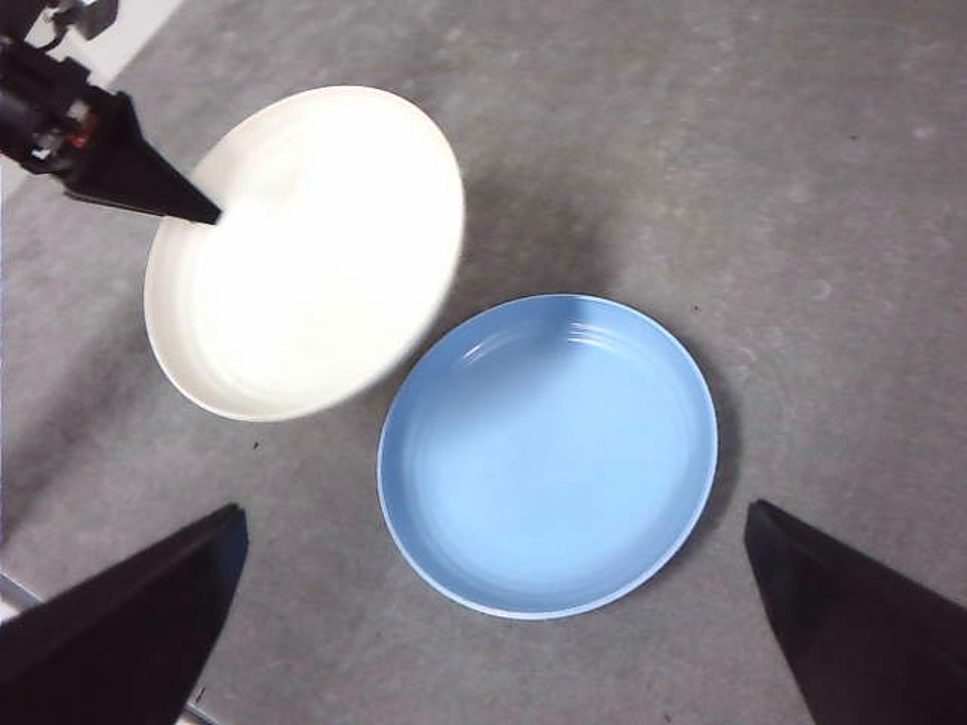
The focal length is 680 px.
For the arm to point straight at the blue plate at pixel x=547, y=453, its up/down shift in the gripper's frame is 13 centimetres down.
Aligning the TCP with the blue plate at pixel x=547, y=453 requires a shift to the right.
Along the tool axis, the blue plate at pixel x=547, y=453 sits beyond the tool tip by 25 centimetres.
